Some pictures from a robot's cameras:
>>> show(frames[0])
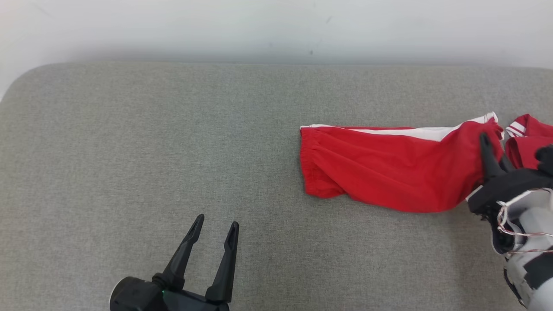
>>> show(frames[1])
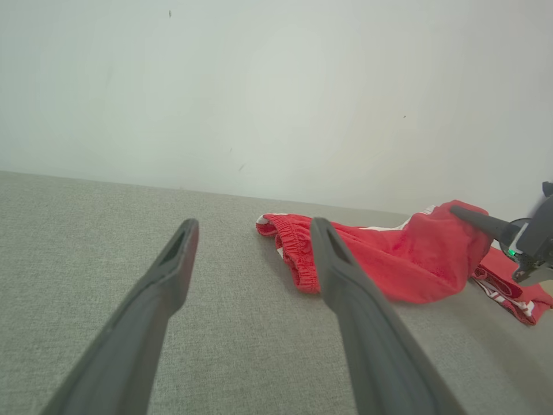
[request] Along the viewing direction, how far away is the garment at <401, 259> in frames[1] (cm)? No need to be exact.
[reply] The garment at <401, 259> in frames[1] sits about 34 cm away.
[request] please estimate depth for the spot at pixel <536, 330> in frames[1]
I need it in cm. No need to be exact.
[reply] Depth: 39 cm.
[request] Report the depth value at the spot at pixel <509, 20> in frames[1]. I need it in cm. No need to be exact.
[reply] Estimated at 70 cm.
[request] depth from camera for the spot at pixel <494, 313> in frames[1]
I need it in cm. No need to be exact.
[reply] The depth is 39 cm.
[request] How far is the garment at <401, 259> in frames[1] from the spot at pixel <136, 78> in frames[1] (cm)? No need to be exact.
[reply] Estimated: 50 cm.
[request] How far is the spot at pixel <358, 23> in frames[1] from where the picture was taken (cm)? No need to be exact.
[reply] Maybe 57 cm.
